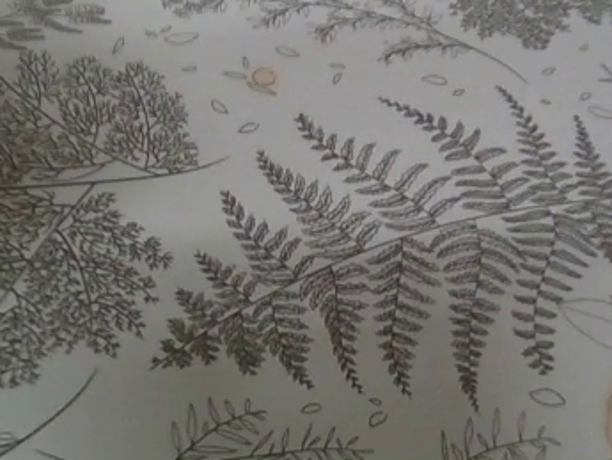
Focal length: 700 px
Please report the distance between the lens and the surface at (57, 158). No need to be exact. About 0.20 m
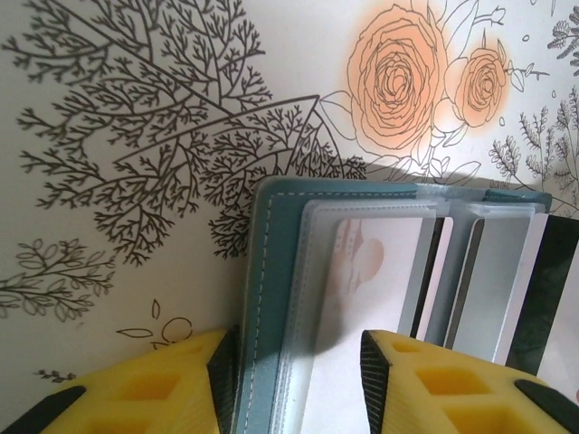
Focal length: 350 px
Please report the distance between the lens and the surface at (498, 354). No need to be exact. About 0.17 m
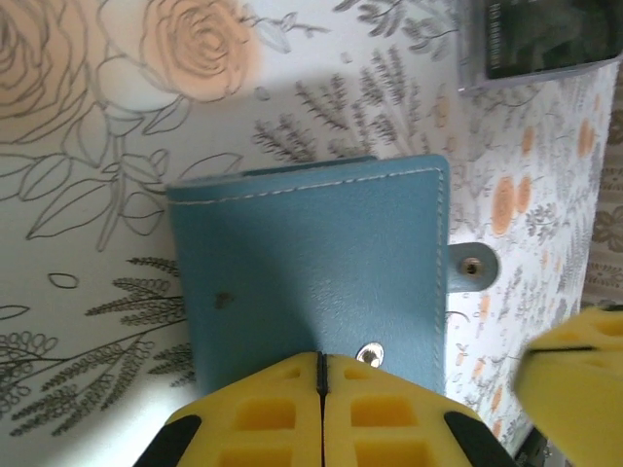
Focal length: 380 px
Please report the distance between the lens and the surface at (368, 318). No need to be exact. About 0.10 m
